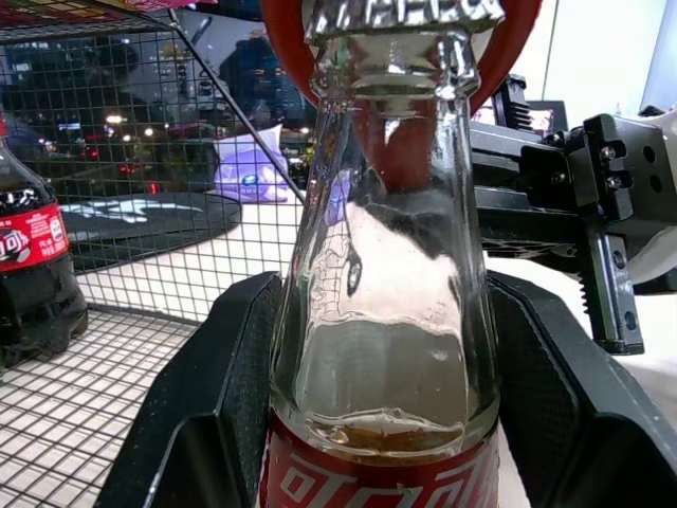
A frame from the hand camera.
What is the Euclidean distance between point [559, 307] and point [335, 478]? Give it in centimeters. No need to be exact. 5 cm.
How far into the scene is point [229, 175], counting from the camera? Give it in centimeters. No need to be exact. 69 cm.
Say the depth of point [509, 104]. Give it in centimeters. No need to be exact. 15 cm.
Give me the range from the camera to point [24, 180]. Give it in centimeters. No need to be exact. 25 cm.
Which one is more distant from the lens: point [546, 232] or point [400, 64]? Point [546, 232].
